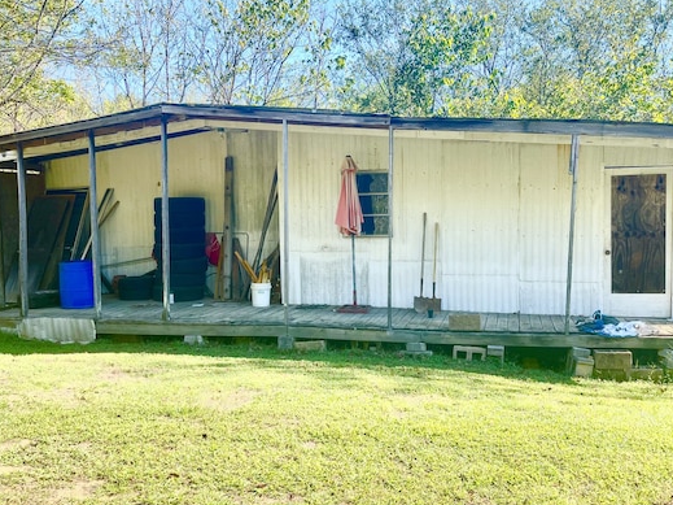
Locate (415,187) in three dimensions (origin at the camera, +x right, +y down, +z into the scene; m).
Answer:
(1.08, -0.88, 7.05)

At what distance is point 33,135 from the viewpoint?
683cm

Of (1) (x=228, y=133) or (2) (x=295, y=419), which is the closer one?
(2) (x=295, y=419)

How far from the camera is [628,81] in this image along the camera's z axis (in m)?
12.0

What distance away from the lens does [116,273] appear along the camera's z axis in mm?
9029

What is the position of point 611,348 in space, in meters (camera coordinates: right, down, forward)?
(2.91, 1.01, 5.37)

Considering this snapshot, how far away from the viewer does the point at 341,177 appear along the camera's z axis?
24.1 feet

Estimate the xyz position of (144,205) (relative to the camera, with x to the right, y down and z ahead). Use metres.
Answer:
(-3.17, -0.77, 8.85)

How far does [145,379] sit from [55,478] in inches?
72.4

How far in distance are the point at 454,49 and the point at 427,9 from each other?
3.21 meters

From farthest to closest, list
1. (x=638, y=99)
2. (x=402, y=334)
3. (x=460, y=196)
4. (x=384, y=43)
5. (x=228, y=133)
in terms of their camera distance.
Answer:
(x=384, y=43) → (x=638, y=99) → (x=228, y=133) → (x=460, y=196) → (x=402, y=334)

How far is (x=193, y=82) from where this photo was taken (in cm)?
1716

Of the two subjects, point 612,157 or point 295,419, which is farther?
point 612,157

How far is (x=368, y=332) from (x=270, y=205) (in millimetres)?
2931

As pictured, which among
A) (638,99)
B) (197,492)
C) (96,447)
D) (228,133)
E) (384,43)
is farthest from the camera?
(384,43)

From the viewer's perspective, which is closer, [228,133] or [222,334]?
[222,334]

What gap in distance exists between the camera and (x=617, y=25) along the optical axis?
46.7ft

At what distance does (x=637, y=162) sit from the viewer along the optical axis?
20.4 feet

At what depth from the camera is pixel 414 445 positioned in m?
3.27

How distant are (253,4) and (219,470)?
15732 millimetres

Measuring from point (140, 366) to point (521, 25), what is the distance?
1605cm

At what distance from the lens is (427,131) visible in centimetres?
582

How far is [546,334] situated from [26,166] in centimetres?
837
